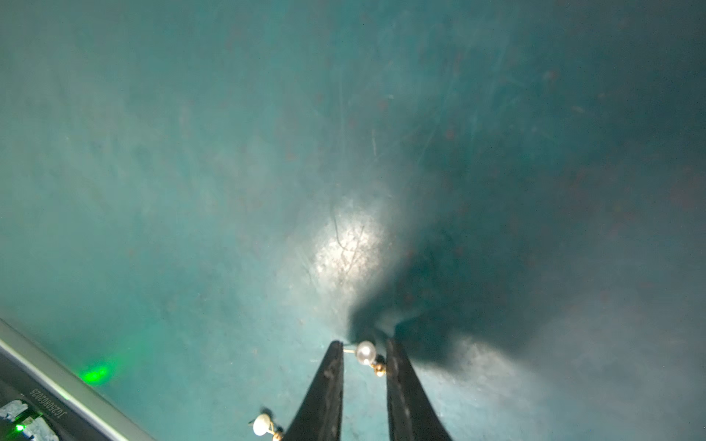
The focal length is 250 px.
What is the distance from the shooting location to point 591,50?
63 mm

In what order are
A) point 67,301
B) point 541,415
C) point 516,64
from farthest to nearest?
point 67,301 → point 541,415 → point 516,64

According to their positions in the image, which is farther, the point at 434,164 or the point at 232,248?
the point at 232,248

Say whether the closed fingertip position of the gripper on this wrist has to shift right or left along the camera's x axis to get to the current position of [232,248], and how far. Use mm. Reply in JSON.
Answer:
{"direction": "left", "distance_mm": 56}

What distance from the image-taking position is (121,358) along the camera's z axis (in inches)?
6.33

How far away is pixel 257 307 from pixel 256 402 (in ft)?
0.183

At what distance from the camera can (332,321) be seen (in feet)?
0.346

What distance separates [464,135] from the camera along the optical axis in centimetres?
7.6

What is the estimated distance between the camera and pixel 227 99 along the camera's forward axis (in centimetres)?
9.5

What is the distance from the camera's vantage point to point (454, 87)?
7.4cm

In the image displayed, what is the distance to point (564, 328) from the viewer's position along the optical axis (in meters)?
0.081

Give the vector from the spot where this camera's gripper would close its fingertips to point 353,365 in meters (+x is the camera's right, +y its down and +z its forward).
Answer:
(-0.002, 0.010, 0.013)

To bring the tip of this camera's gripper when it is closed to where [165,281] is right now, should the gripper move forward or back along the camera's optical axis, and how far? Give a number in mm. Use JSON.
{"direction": "forward", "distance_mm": 35}

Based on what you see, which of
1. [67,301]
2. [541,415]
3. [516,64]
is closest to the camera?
[516,64]

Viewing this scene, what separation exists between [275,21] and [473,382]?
5.52 inches

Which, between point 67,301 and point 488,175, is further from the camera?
point 67,301

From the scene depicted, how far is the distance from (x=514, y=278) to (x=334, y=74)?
8.6 cm

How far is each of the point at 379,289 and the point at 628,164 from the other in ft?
0.265

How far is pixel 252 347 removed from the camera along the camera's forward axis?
12.3 cm

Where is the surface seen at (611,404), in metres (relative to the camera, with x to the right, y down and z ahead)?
(0.085, 0.058, 0.082)

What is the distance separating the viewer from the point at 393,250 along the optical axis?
91 mm

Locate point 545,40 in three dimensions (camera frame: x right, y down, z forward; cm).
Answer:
(5.0, -4.3, 6.5)

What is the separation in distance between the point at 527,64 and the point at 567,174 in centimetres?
3.1

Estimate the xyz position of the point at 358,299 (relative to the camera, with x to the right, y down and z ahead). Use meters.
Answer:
(0.001, 0.031, 0.100)

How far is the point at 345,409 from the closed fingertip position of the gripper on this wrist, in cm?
3.9

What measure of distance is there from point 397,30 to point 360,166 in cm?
3.9

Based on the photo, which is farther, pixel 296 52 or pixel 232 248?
pixel 232 248
